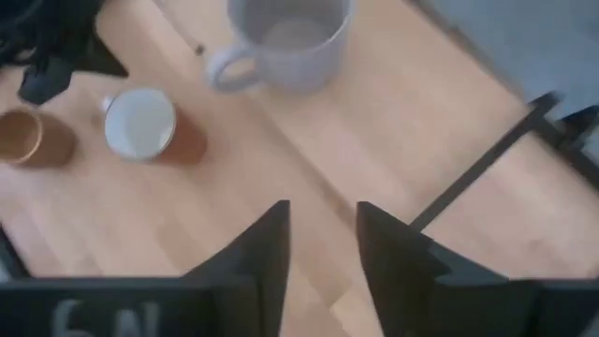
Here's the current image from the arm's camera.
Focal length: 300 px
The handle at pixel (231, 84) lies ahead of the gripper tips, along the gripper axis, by 0.175 meters.
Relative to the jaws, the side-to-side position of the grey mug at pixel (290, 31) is 0.020 meters to the left.
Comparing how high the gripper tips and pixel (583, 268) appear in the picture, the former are higher.
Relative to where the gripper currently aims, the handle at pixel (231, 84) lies 0.070 meters to the left and 0.032 meters up.
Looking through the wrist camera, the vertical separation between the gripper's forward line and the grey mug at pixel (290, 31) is 0.079 meters up.
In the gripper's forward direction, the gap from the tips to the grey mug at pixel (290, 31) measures 0.248 meters.
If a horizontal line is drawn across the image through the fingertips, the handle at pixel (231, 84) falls above it.
